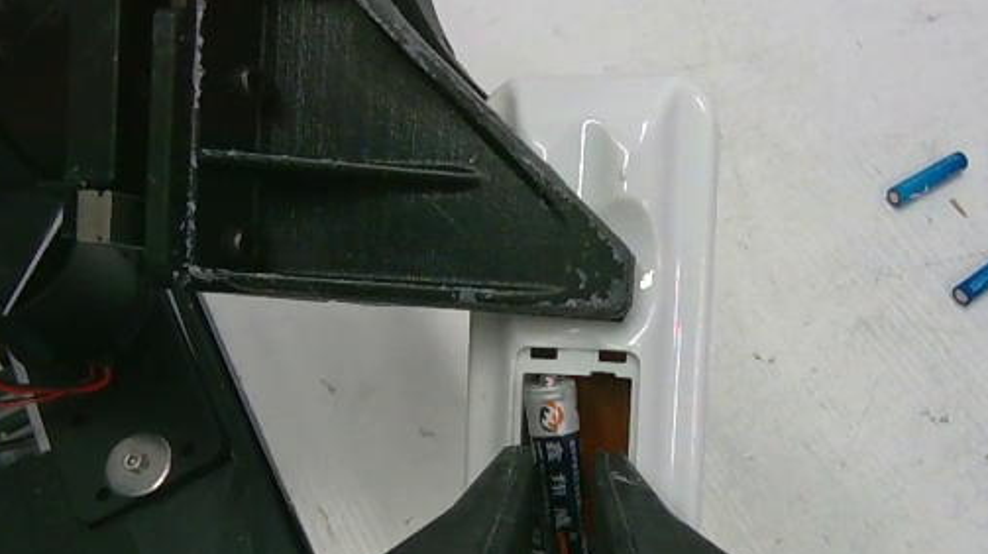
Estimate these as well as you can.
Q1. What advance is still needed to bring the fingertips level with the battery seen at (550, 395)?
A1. 0.010m.

